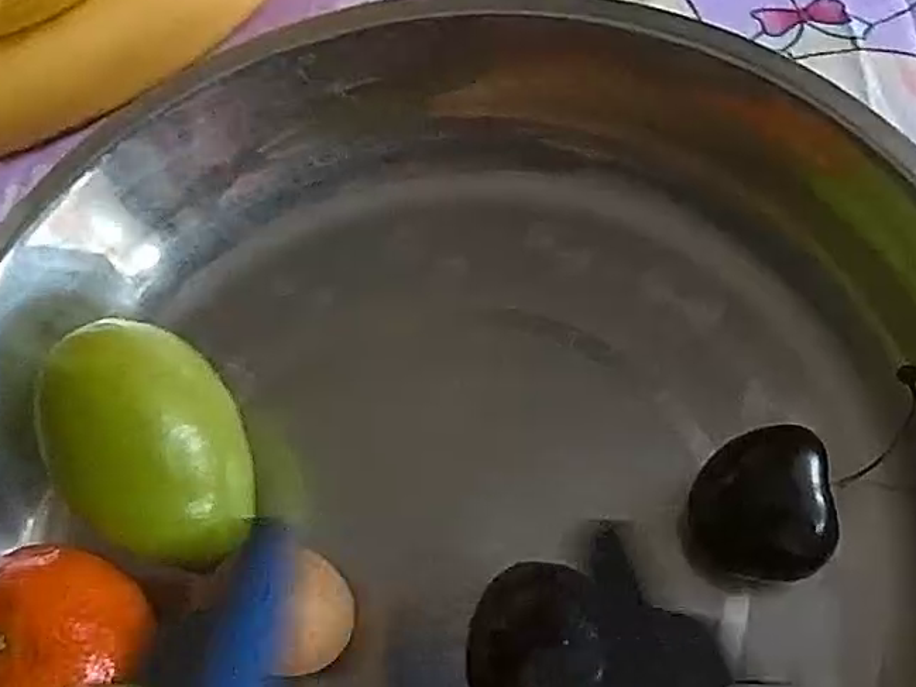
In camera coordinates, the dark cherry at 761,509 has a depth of 13.7 centimeters.
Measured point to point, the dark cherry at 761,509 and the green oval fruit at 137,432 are 11.1 centimeters apart.
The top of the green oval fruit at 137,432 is 3.2 centimeters above the table.
